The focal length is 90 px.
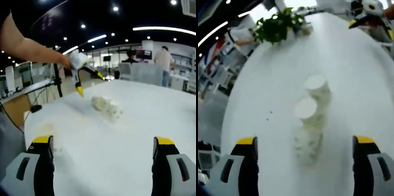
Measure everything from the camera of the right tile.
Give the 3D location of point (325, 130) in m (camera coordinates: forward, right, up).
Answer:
(0.211, 0.078, -0.088)

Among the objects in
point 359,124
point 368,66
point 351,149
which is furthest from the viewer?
point 368,66

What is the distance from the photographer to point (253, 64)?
0.679 metres

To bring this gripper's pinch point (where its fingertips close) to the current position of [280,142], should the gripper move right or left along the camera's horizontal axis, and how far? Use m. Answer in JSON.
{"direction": "left", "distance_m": 0.059}

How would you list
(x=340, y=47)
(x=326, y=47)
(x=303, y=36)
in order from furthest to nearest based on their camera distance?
1. (x=303, y=36)
2. (x=326, y=47)
3. (x=340, y=47)

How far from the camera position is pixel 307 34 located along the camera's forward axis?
52.2cm

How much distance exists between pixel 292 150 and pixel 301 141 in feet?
0.289

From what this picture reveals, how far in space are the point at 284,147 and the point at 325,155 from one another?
12.5 centimetres

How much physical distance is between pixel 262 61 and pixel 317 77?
54.4 centimetres

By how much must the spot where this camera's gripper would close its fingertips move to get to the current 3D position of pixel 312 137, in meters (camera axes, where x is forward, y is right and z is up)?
(0.041, 0.026, -0.027)

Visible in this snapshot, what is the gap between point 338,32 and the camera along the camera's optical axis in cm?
41.1

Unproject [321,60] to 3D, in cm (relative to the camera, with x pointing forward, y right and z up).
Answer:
(33.6, 10.7, 16.3)

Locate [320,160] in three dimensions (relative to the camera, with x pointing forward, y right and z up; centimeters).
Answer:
(17.7, 6.1, -16.4)

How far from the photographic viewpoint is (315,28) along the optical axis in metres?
0.559

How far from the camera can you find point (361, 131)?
0.539ft

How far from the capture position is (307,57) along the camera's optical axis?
1.252ft

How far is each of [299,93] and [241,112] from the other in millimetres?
365

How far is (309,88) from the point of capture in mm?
194

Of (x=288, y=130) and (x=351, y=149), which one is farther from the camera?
(x=288, y=130)

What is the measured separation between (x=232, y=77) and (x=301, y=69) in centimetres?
261.0

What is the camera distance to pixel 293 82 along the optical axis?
0.342m

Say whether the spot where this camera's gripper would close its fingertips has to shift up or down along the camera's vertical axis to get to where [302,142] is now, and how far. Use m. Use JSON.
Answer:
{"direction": "down", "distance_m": 0.039}

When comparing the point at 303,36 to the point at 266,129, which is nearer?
the point at 266,129

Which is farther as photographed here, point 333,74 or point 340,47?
point 340,47

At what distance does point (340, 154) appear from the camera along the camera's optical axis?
0.164m

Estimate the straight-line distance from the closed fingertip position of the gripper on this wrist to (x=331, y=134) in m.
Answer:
0.121

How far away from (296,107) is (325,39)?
1.502 feet
